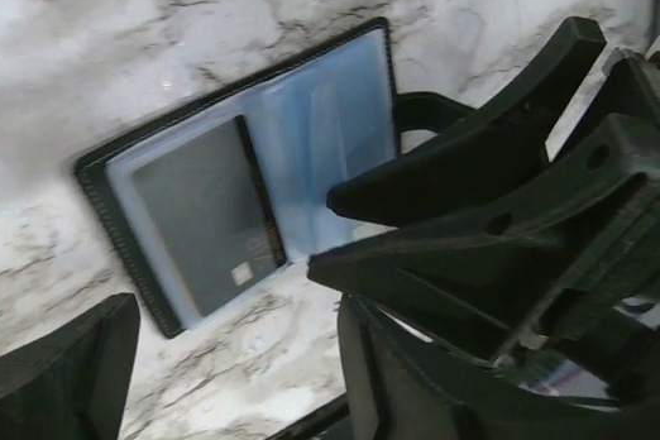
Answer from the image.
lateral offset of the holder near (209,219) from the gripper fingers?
The left/right displacement of the holder near (209,219) relative to the tool tip is 1.6 centimetres to the left.
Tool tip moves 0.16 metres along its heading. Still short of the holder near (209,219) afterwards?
no
